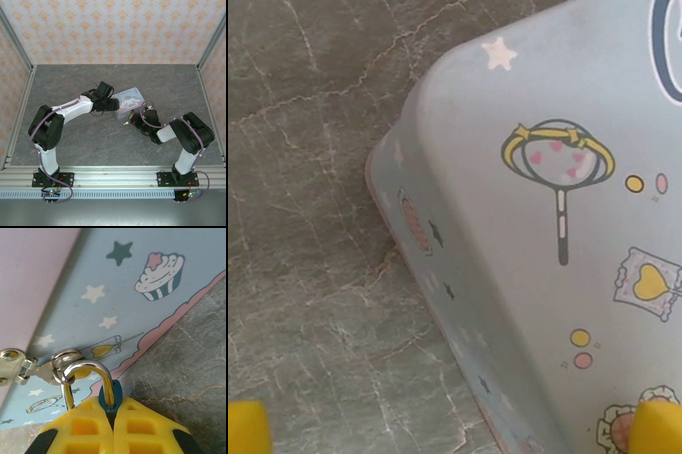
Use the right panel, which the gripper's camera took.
How far away is the tin at x=648, y=218 from the hand's fingertips?
5.5 centimetres
